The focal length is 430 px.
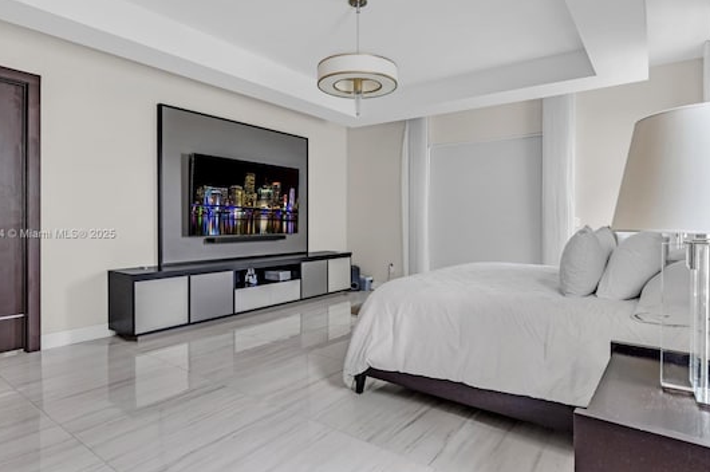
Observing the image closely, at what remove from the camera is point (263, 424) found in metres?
2.18

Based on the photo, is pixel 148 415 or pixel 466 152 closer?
pixel 148 415

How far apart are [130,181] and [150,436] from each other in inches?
105

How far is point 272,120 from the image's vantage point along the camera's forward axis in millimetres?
5366

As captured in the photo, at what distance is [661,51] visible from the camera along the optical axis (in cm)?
385

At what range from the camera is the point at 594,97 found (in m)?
4.55

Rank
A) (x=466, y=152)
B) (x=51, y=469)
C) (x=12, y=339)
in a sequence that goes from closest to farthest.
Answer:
1. (x=51, y=469)
2. (x=12, y=339)
3. (x=466, y=152)

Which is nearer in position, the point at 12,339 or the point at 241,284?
the point at 12,339

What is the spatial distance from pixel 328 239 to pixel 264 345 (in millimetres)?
2870

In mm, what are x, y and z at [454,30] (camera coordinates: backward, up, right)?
(-3665, 1766, 861)

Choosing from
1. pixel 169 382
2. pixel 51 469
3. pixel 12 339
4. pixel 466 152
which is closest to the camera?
pixel 51 469

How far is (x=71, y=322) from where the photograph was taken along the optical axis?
3.66m

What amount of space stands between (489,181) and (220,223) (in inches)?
127

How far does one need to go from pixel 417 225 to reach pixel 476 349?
12.4 ft

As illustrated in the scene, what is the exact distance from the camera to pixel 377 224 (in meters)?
6.28

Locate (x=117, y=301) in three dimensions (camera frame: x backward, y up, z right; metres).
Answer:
(-3.75, -0.55, -2.02)

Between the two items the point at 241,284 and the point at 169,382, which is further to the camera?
the point at 241,284

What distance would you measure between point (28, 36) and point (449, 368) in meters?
3.91

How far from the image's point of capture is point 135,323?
11.8ft

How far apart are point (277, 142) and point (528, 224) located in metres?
3.19

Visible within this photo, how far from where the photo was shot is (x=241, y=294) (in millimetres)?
4495

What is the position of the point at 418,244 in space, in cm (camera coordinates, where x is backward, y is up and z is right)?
(-579, -12, 86)

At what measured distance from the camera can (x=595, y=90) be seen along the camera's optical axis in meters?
4.54
